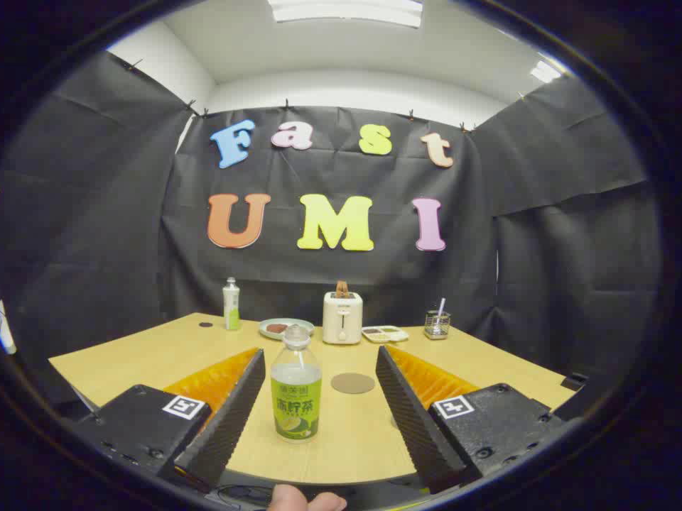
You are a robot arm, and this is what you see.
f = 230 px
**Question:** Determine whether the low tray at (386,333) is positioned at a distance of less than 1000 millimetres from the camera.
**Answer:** Yes

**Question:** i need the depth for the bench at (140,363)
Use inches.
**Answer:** 11.7 inches

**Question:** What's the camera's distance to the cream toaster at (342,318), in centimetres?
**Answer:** 67.2 centimetres

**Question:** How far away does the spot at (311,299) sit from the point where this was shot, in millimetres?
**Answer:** 978 millimetres

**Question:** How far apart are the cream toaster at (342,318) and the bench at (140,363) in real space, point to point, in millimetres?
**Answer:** 589 millimetres

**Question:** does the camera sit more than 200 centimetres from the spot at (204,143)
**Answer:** No

